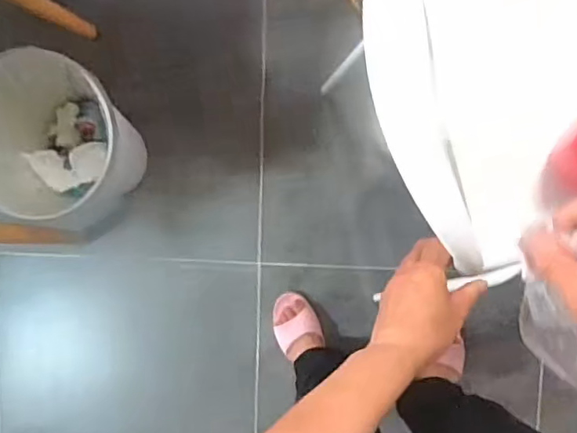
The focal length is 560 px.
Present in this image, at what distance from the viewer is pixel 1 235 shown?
1.073 metres

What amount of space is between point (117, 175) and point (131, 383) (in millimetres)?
444

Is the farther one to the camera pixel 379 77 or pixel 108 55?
pixel 108 55

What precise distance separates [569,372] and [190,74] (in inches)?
38.05

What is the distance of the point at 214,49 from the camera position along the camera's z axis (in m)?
1.205

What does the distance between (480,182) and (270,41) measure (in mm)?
641

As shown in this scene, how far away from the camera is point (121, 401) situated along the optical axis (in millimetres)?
1199

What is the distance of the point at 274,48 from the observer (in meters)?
1.156

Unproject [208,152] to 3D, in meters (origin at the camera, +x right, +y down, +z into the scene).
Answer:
(-0.159, -0.120, 1.183)

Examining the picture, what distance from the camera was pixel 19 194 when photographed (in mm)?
1085

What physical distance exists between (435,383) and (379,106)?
81.8 centimetres

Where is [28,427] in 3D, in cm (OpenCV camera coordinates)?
(-57.4, 47.5, 123.0)

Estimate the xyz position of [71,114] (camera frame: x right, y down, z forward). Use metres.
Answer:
(-0.398, -0.178, 1.110)

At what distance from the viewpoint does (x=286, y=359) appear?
1.110m

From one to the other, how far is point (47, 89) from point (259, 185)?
1.354 feet

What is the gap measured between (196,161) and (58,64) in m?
0.292

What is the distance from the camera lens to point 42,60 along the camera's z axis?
1.039 meters

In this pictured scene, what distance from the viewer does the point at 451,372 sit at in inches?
41.68

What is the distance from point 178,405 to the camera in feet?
3.830
